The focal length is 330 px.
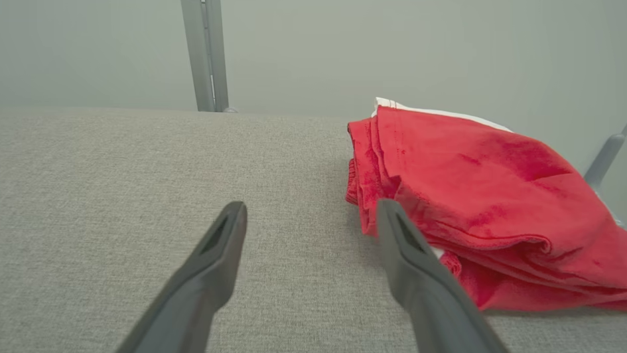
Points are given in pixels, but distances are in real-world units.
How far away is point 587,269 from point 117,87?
82.6cm

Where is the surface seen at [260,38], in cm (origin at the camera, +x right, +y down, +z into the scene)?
(-10.8, -28.1, 66.9)

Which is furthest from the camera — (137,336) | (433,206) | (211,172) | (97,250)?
(211,172)

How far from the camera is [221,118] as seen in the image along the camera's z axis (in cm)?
42.3

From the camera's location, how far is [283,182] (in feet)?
0.951

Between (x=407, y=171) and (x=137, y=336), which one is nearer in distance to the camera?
(x=137, y=336)

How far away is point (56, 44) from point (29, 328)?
0.713 m

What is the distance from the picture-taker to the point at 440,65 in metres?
0.699

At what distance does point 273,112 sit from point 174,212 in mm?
540

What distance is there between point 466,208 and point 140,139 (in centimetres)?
31.7

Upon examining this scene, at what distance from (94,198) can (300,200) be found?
0.166 meters

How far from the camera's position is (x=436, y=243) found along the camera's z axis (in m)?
0.190

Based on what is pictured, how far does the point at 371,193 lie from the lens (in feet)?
0.693

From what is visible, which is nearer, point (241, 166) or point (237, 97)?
point (241, 166)

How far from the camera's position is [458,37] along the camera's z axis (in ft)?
2.192

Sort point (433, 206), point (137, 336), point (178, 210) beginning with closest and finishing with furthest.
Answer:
point (137, 336) → point (433, 206) → point (178, 210)

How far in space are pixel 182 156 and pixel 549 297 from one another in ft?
1.007

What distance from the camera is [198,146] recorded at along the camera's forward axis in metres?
0.335

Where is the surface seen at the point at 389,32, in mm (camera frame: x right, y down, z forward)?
(152, -287, 664)

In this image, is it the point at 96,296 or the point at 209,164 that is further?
the point at 209,164

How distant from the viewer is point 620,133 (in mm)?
776

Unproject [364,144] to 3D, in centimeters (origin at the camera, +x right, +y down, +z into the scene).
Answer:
(3.8, -2.3, 24.4)

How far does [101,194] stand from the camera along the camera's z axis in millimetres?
258
